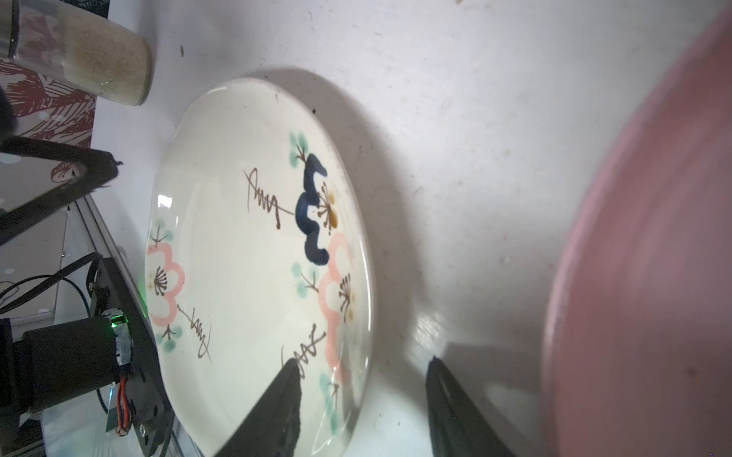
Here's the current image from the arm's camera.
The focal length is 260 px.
Tool tip moves 0.8 inches along its heading. Still short of the cream plate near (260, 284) afterwards? (yes/no)
yes
Align with the cream plate: left or right?
Left, judging by the image.
